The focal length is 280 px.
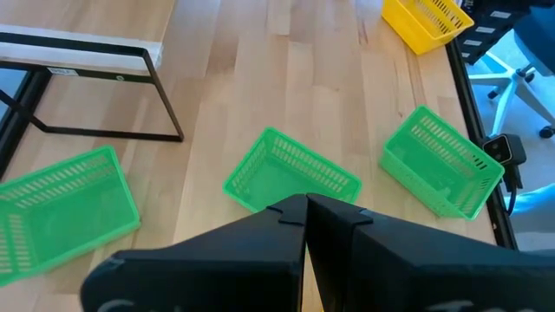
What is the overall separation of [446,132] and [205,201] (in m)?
0.385

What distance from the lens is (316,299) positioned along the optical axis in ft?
1.184

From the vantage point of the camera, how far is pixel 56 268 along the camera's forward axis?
346 millimetres

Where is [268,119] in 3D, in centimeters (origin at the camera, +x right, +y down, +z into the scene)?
(-1.9, -6.6, 47.1)

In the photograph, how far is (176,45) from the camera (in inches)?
20.39

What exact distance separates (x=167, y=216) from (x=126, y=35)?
0.232m

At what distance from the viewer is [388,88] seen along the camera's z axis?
0.528m

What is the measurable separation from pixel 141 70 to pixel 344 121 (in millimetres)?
323

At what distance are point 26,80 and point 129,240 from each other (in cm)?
31.1

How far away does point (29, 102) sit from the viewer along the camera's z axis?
426mm

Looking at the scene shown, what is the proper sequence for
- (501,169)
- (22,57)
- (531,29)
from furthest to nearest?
(531,29)
(501,169)
(22,57)

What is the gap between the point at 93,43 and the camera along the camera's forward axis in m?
0.270

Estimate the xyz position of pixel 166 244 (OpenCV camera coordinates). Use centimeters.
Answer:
(-15.1, 11.5, 37.1)

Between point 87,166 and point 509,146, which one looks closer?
point 87,166

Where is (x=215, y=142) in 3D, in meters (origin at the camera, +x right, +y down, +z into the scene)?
(-0.101, -0.025, 0.442)

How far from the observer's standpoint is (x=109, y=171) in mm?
390

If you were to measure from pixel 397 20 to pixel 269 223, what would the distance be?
2.078 feet

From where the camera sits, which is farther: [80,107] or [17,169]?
[80,107]

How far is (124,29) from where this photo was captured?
325 millimetres

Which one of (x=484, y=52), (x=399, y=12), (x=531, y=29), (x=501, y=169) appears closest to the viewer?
(x=501, y=169)

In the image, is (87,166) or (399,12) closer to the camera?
(87,166)

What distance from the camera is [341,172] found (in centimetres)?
38.6

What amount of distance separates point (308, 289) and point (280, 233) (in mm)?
346
